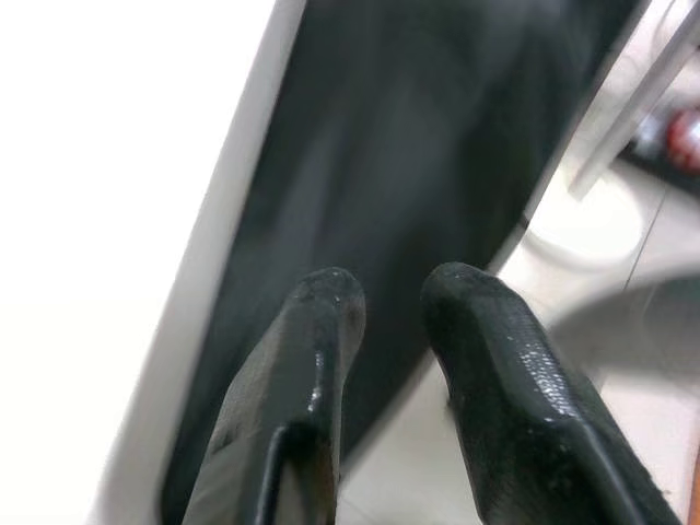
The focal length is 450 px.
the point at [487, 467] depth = 6.5 centimetres
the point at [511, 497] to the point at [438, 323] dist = 3.5 centimetres
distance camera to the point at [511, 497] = 6.0 centimetres
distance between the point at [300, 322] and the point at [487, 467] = 3.6 centimetres
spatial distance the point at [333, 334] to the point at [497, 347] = 2.5 centimetres
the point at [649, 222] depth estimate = 89.9 centimetres
